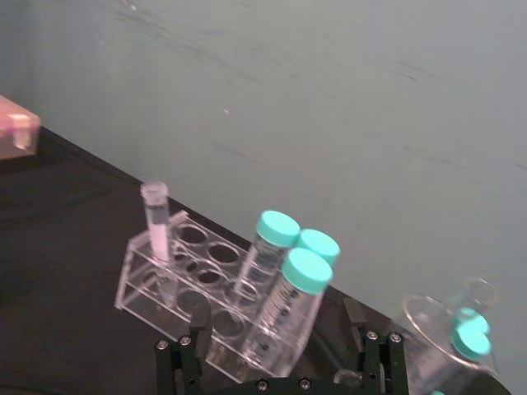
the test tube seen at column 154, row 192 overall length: 6.4 cm.
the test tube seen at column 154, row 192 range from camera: 24.2 cm.
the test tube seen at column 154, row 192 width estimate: 1.5 cm.
